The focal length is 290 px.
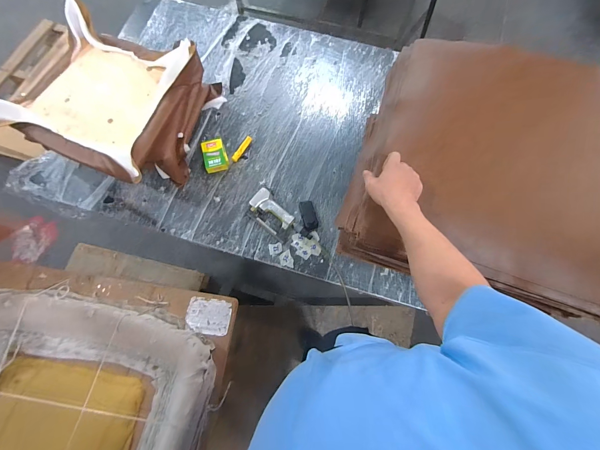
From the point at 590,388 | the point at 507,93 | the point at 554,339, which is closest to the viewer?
the point at 590,388

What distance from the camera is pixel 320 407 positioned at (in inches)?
11.23

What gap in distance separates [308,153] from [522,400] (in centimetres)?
102.3

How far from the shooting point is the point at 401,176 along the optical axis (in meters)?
0.565

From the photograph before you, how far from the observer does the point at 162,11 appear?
1.330 meters

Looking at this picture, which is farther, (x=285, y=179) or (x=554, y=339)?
(x=285, y=179)

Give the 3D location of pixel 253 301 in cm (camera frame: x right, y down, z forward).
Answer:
(-26.8, 43.6, 164.1)

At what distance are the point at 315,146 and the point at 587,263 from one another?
2.803 ft

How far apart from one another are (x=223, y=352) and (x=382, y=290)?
21.95 inches

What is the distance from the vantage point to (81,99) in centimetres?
93.5

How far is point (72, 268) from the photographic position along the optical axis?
153.8cm

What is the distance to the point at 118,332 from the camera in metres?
0.585

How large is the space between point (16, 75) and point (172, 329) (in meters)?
2.462

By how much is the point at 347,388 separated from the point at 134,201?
1.037m

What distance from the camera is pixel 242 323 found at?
4.613ft

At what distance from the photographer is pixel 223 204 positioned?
1054 mm

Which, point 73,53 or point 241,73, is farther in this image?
point 241,73

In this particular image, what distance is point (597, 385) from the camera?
0.181 m

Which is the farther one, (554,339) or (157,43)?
(157,43)

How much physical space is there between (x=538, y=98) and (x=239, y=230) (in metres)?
0.899

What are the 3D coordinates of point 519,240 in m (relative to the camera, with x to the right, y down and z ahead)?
(0.461, 0.032, 0.604)

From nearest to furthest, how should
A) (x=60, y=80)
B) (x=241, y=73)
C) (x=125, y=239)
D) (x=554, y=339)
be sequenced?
1. (x=554, y=339)
2. (x=60, y=80)
3. (x=241, y=73)
4. (x=125, y=239)

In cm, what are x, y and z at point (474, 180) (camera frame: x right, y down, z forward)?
(39.7, -10.1, 65.5)
